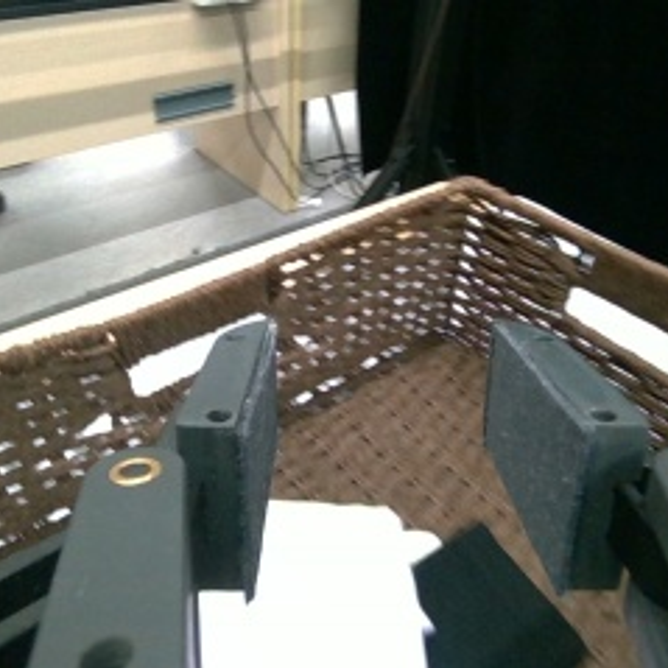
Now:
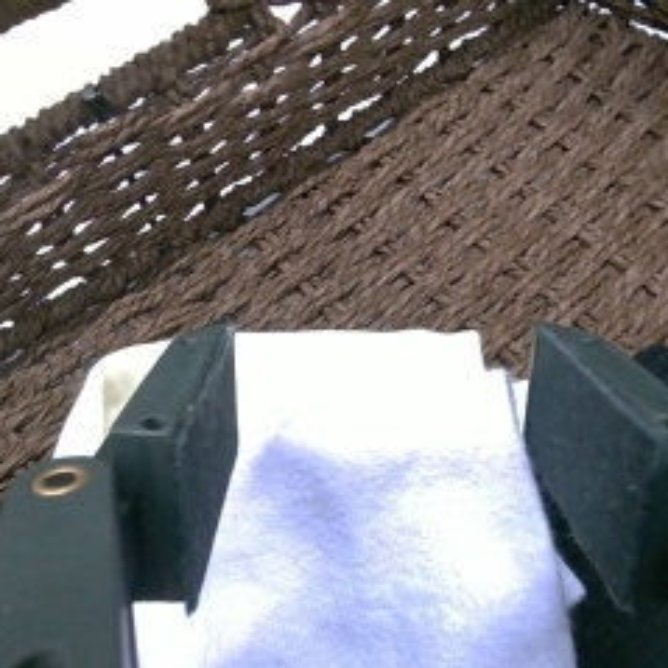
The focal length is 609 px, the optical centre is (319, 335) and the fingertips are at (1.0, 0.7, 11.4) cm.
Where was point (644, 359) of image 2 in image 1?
[472, 530]
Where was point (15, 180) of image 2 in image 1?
[161, 410]
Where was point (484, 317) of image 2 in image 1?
[397, 506]
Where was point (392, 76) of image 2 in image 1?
[352, 369]
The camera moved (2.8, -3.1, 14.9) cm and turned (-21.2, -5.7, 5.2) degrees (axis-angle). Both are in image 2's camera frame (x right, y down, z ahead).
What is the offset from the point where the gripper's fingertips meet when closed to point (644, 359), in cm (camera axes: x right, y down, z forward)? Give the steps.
Match in image 1: (472, 530)
Lens distortion: small
Corrected for the turn = (472, 530) rotated by (21.2, 5.7, -5.2) degrees = (538, 284)
Shift in x = 538 - 644 = -106 px
Pixels from centre = 538 - 319 = 219 px
Depth = (focal length · move right - pixels from centre · move ahead) / shift = (609 · 2.8 - 219 · 14.9) / (-106) = (1705.2 - 3263.1) / (-106) = -1557.9 / (-106) = 14.7 cm
Right of the camera = (x - centre x) · depth / focal length = (644 - 319) · 14.7 / 609 = 7.8 cm
Down from the camera = (y - centre y) · depth / focal length = (359 - 335) · 14.7 / 609 = 0.6 cm
Offset = (right, down, depth) - fingertips = (7.8, 0.6, 14.7) - (1.0, 0.7, 11.4) = (6.8, -0.1, 3.3) cm
Between the fingers? no
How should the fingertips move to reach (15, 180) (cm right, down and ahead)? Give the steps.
Match in image 1: (161, 410)
Lens distortion: small
Corrected for the turn = (161, 410) rotated by (21.2, 5.7, -5.2) degrees = (219, 194)
Shift in x = 219 - 15 = 204 px
Pixels from centre = 219 - 319 = -100 px
Depth = (focal length · move right - pixels from centre · move ahead) / shift = (609 · 2.8 - (-100) · 14.9) / 204 = (1705.2 - (-1490)) / 204 = 3195.2 / 204 = 15.7 cm
Right of the camera = (x - centre x) · depth / focal length = (15 - 319) · 15.7 / 609 = -7.8 cm
Down from the camera = (y - centre y) · depth / focal length = (180 - 335) · 15.7 / 609 = -4.0 cm
Offset = (right, down, depth) - fingertips = (-7.8, -4.0, 15.7) - (1.0, 0.7, 11.4) = (-8.8, -4.7, 4.3) cm
Between the fingers? no
